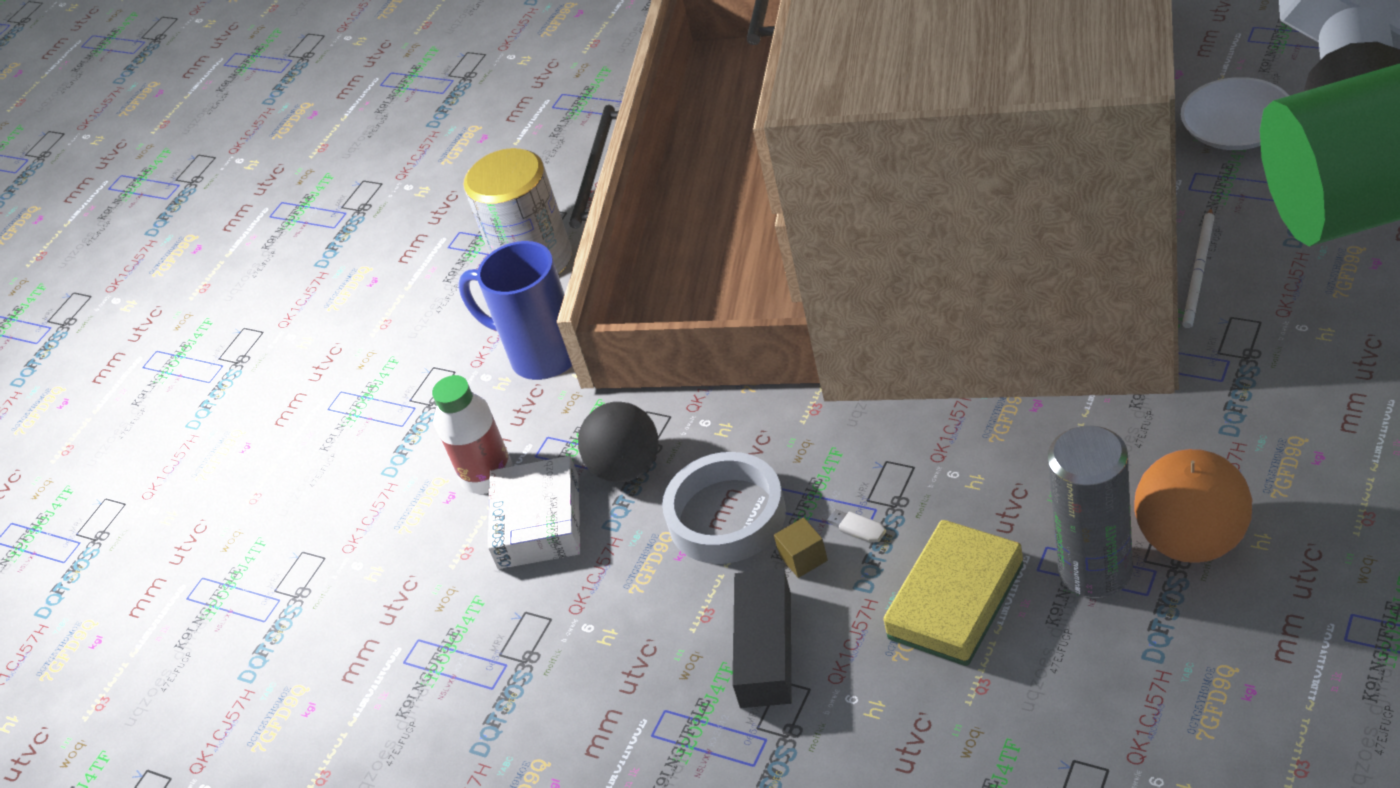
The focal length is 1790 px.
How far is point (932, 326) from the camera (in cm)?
139.0
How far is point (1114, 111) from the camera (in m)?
1.214
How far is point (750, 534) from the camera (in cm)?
136.0
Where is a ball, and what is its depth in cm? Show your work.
Position in the image: (618, 441)
Edges: (578, 441), (658, 441)
Span in the image = 658 − 578 = 80 px
Real span ≈ 6.4 cm
Distance from the camera = focal length × real span / span in the image = 1790 × 6.4 / 80 = 143.2 cm
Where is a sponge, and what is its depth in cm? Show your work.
Position in the image: (954, 592)
Edges: (912, 568), (996, 613)
Span in the image = √((996 − 912)² + (613 − 568)²) = 95 px
Real span ≈ 6.9 cm
Distance from the camera = focal length × real span / span in the image = 1790 × 6.9 / 95 = 130.0 cm
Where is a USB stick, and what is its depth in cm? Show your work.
Position in the image: (857, 526)
Edges: (830, 515), (883, 535)
Span in the image = √((883 − 830)² + (535 − 515)²) = 57 px
Real span ≈ 4.5 cm
Distance from the camera = focal length × real span / span in the image = 1790 × 4.5 / 57 = 141.3 cm
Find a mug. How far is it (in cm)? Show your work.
Position in the image: (523, 308)
Edges: (496, 249), (542, 379)
Span in the image = √((542 − 496)² + (379 − 249)²) = 138 px
Real span ≈ 11.9 cm
Distance from the camera = focal length × real span / span in the image = 1790 × 11.9 / 138 = 154.4 cm
